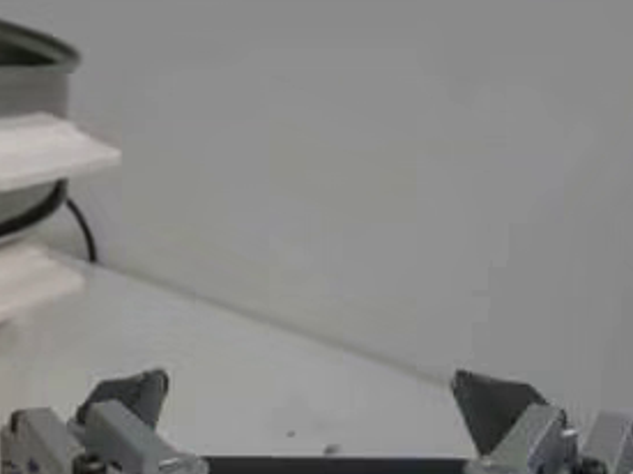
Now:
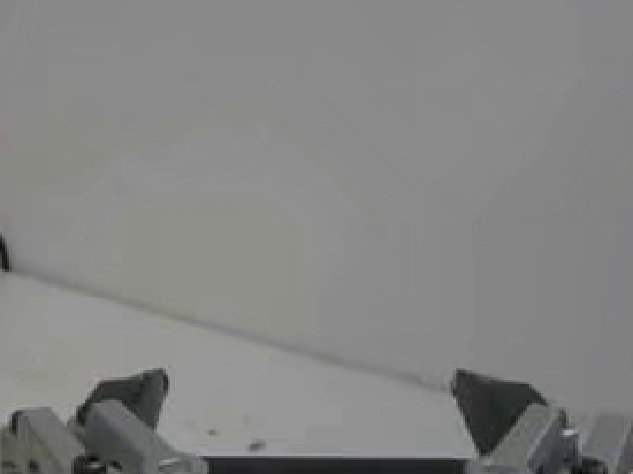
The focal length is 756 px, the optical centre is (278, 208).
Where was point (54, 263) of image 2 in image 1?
[135, 255]
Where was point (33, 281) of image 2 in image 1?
[119, 275]
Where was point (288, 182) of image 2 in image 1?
[369, 195]
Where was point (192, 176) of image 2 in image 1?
[275, 183]
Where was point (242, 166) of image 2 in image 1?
[325, 177]
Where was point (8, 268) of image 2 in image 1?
[95, 260]
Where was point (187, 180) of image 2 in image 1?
[270, 187]
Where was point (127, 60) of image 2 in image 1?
[218, 70]
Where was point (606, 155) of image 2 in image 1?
out of view
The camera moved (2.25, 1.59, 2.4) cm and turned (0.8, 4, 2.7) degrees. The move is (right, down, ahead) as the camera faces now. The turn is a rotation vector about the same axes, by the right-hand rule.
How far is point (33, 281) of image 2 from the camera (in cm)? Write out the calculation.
Match in image 1: (119, 275)
Lens distortion: small
Corrected for the turn = (119, 275) rotated by (-0.8, -4, -2.7) degrees = (66, 296)
Shift in x = 66 - 33 = 33 px
Pixels from centre = 66 - 278 = -212 px
Depth = (focal length * move right - pixels from centre * move ahead) / shift = (756 * 2.25 - (-212) * 2.4) / 33 = (1701 - (-508.8)) / 33 = 2209.8 / 33 = 67.0 cm
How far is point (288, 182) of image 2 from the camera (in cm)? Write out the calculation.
Match in image 1: (369, 195)
Lens distortion: small
Corrected for the turn = (369, 195) rotated by (-0.8, -4, -2.7) degrees = (315, 203)
Shift in x = 315 - 288 = 27 px
Pixels from centre = 315 - 278 = 37 px
Depth = (focal length * move right - pixels from centre * move ahead) / shift = (756 * 2.25 - 37 * 2.4) / 27 = (1701 - 88.8) / 27 = 1612.2 / 27 = 59.7 cm
